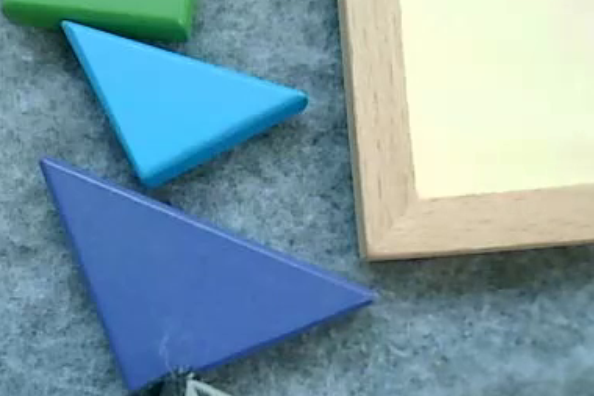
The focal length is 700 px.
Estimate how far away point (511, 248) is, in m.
0.123
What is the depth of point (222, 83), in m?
0.127
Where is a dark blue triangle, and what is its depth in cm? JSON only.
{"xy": [193, 282], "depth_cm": 12.4}
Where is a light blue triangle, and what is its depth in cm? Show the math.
Location: (175, 110)
Opposite edges: (148, 185), (186, 57)
Apparent size = sqrt((186 - 148)^2 + (185 - 57)^2) = 134 px
Physical size ≈ 2.4 cm
Distance = focal length * physical size / apparent size = 700 * 2.4 / 134 = 12.5 cm
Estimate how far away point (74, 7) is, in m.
0.129
